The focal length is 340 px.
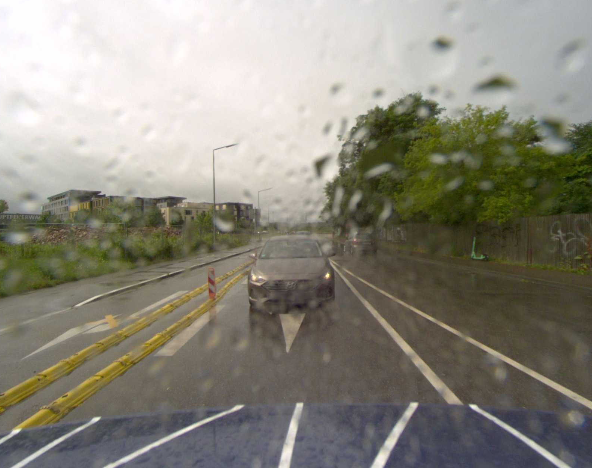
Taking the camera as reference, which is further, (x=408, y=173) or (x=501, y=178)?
(x=408, y=173)

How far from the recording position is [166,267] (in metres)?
16.1

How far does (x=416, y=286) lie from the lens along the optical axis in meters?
10.2

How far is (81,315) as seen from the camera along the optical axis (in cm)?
730

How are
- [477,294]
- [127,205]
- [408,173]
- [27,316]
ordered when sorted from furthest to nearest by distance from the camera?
[127,205] → [408,173] → [477,294] → [27,316]

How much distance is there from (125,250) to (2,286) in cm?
615

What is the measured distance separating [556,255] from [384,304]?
9.33 metres

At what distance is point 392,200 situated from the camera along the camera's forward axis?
79.0 feet

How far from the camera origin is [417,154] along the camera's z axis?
67.8 feet

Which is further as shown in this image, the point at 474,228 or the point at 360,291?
the point at 474,228

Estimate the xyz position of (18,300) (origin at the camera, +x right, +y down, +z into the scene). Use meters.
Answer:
(-7.02, 1.68, 8.70)

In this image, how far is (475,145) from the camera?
16.7 metres

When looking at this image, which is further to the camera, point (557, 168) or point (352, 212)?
point (352, 212)

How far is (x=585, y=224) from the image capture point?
11363mm

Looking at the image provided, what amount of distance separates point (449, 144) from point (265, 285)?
1384cm

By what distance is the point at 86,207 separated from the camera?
7089 centimetres

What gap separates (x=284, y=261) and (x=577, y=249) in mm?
10546

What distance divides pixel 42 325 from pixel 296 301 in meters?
4.86

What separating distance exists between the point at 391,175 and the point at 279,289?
62.6 feet

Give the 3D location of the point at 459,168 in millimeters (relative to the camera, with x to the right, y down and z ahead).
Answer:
(8902, -3562, 18187)

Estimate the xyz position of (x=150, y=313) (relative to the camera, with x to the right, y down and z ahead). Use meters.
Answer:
(-3.08, 1.69, 7.27)

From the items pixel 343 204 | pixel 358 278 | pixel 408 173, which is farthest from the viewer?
pixel 343 204

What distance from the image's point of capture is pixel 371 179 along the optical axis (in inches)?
1140
